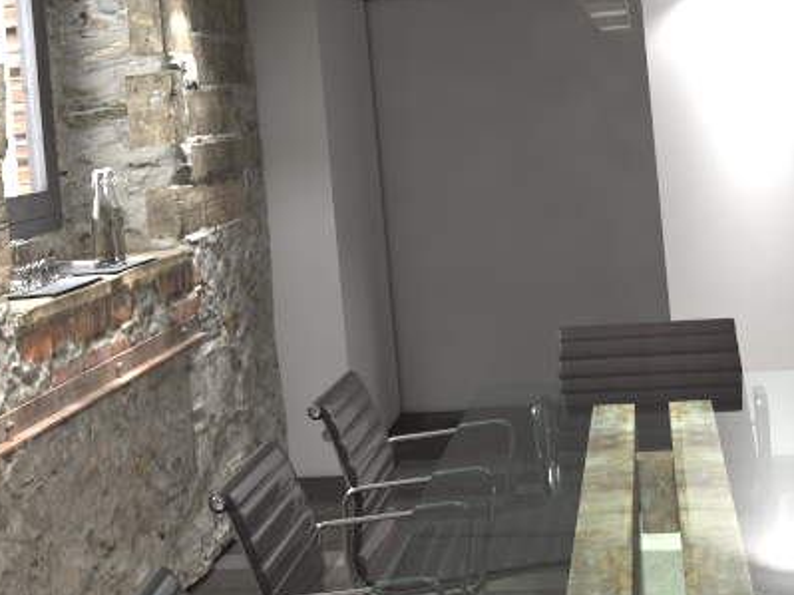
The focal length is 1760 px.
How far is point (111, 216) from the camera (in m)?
5.39
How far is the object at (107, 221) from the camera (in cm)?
533.6
